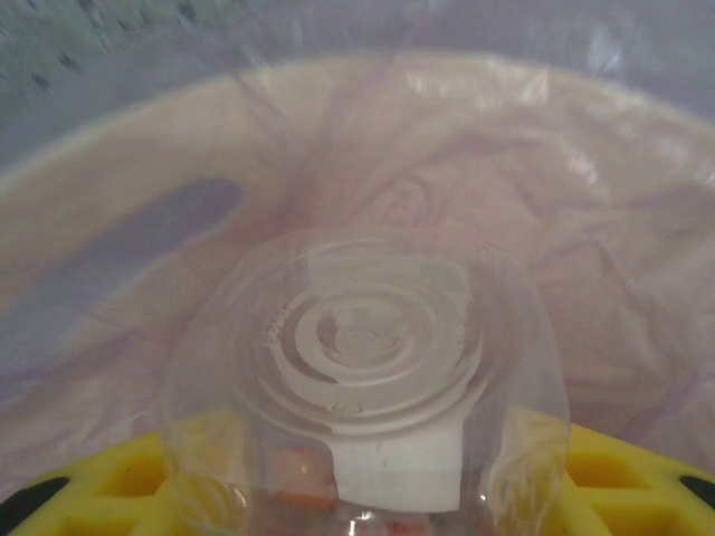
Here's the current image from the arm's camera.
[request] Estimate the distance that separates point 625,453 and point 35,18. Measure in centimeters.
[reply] around 34.6 cm
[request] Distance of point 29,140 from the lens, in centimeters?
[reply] around 35.4 cm
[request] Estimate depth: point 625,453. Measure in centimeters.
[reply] around 6.8 cm
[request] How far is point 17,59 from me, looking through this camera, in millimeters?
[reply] around 281 mm
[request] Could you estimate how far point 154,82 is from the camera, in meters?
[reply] around 0.299 m
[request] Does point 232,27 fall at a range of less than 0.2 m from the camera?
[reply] no
